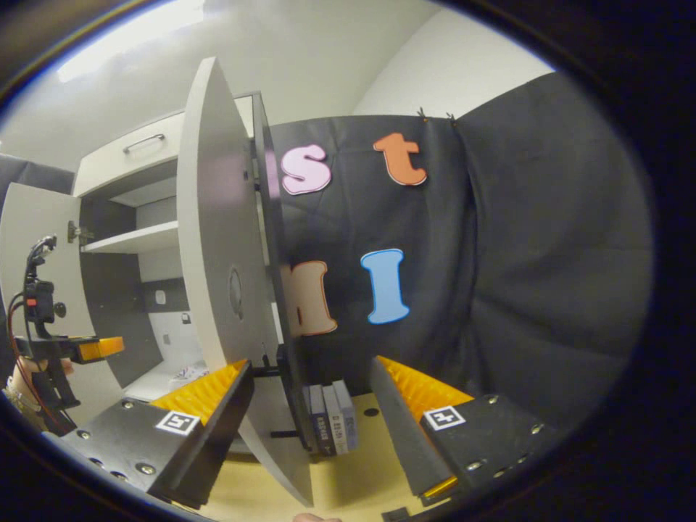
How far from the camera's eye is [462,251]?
0.70 m

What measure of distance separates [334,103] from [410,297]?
113.88 inches

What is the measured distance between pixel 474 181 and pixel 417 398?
85.3 centimetres

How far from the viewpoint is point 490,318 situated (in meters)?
0.62

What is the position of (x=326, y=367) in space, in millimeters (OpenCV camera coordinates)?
(-64, 433, 754)

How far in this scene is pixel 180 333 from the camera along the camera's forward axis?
22.46 inches

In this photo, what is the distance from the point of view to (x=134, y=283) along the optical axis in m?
0.51

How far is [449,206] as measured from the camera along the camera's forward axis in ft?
2.36

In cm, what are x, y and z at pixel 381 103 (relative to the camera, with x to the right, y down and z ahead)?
(42.7, -179.3, 182.5)

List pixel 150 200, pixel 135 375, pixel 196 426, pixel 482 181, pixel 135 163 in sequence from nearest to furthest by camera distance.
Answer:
pixel 196 426 < pixel 135 163 < pixel 135 375 < pixel 150 200 < pixel 482 181

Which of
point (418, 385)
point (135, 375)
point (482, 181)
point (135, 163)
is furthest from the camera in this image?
point (482, 181)

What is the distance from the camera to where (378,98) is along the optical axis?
186.5 centimetres

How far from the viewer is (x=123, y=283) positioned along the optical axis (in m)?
0.46

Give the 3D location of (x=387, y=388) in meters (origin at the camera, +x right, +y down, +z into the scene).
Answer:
(0.026, 0.081, 0.113)

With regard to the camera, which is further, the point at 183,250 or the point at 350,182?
the point at 350,182

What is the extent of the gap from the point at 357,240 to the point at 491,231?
45.1 cm

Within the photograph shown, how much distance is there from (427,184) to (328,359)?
789mm

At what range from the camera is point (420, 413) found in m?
0.08

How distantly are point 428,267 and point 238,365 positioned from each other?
2.268 feet

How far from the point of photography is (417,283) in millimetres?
734

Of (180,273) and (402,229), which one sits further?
(402,229)

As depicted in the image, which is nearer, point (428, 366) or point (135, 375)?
point (135, 375)

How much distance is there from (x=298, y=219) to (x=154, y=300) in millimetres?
595
